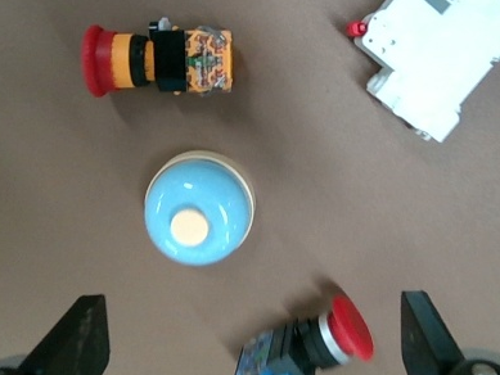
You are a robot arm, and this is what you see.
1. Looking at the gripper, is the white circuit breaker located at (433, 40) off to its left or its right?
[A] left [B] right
[B]
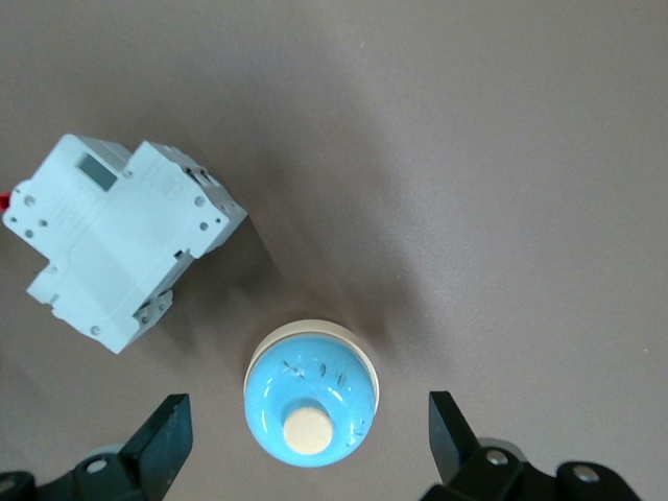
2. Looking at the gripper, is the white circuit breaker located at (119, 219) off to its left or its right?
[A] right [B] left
[B]
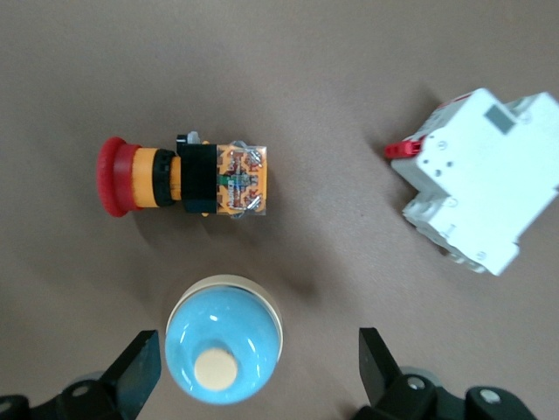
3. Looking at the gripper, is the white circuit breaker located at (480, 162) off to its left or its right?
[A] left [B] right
[B]
